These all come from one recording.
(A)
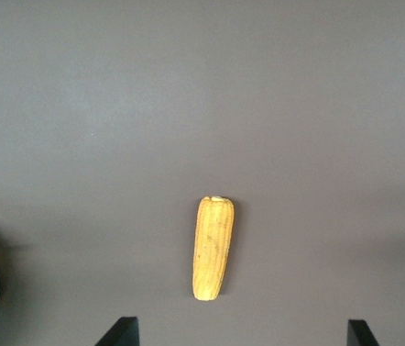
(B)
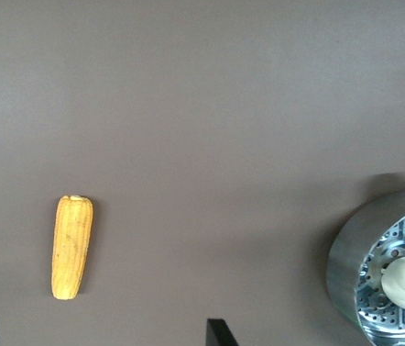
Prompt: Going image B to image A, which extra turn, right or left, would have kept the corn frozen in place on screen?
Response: right

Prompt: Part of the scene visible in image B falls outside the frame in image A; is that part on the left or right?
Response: right

